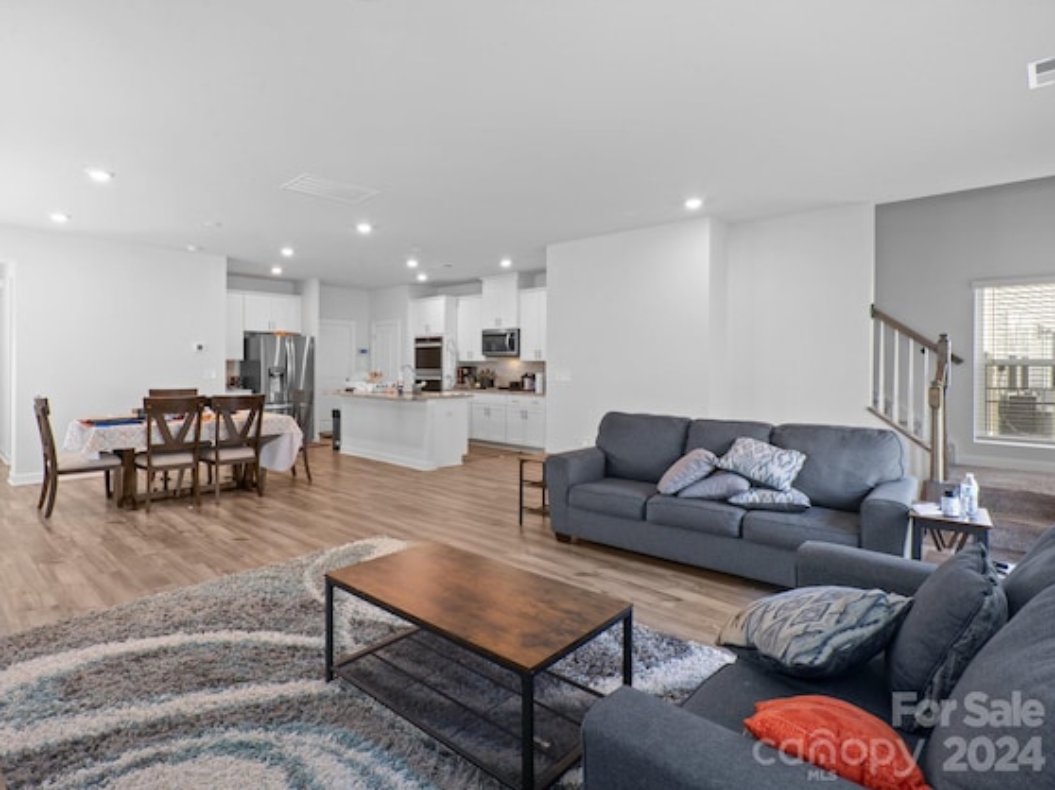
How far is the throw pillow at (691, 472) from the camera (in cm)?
371.5
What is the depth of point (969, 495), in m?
2.952
